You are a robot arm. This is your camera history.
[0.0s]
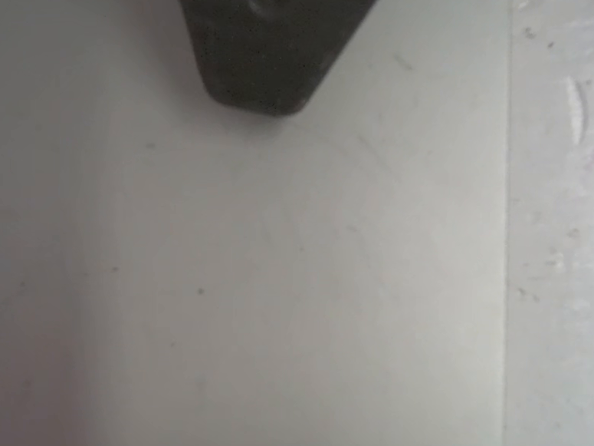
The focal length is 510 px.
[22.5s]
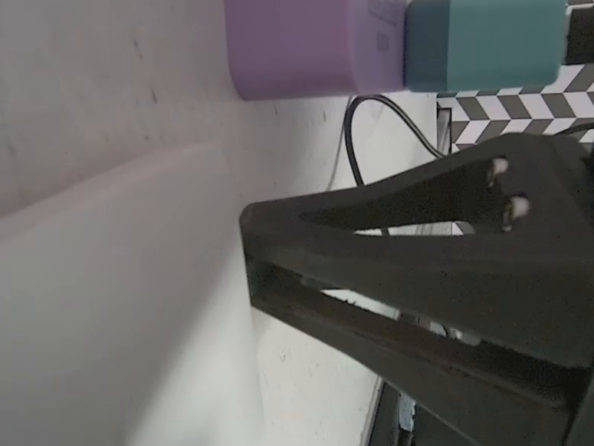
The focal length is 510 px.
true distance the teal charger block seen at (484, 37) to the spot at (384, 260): 9 centimeters.
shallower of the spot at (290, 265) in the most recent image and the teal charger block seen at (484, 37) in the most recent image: The spot at (290, 265) in the most recent image.
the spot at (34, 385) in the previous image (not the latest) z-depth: 9 centimeters.
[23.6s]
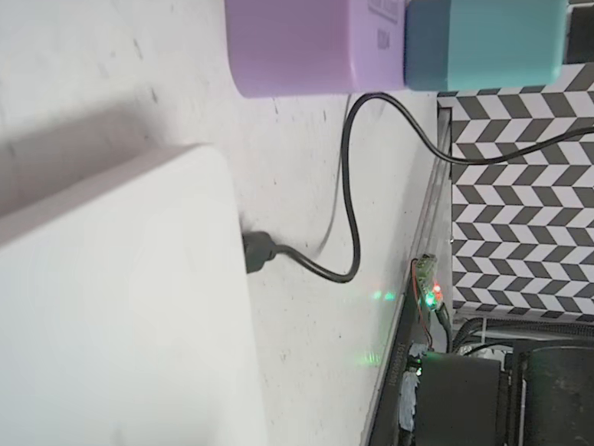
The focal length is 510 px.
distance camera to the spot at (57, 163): 7 centimeters.
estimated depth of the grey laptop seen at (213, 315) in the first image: 9 centimeters.
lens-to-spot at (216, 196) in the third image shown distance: 9 centimeters.
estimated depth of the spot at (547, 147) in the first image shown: 9 centimeters.
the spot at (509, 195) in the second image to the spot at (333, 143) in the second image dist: 9 centimeters.
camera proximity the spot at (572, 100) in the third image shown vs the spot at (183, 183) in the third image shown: The spot at (183, 183) in the third image shown.
